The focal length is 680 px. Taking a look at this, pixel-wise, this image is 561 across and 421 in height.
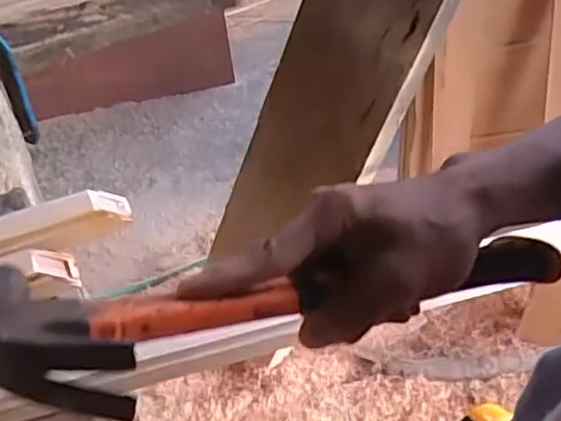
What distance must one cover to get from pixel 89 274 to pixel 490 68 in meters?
0.98

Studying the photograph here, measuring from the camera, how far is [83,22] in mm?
1117

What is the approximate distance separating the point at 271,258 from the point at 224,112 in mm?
1717

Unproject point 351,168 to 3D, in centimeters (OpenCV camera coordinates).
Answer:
(13.0, -7.8, 124.1)

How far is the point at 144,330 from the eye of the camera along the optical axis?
310mm

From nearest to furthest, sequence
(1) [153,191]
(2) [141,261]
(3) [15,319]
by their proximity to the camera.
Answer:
(3) [15,319] < (2) [141,261] < (1) [153,191]

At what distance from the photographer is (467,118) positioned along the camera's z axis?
4.343 ft

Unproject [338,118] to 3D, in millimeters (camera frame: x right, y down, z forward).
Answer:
(101, -161, 1179)

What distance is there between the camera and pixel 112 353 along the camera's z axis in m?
0.26

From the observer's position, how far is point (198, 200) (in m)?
1.78

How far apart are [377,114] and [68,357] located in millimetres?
946

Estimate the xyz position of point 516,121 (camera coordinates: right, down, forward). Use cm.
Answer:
(46.4, -17.7, 134.3)

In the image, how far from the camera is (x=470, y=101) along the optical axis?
1.29 meters

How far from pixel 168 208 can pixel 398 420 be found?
762 mm

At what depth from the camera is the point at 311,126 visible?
1.19 m

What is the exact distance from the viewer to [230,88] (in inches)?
81.83

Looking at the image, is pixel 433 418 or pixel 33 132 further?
pixel 433 418

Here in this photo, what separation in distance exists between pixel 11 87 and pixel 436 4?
26.69 inches

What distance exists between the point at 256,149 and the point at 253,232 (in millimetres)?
178

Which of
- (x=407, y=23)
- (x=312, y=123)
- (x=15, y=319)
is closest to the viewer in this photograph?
(x=15, y=319)

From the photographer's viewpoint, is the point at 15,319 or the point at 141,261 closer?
the point at 15,319

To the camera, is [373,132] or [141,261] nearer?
[373,132]

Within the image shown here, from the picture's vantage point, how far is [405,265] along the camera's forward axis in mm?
337
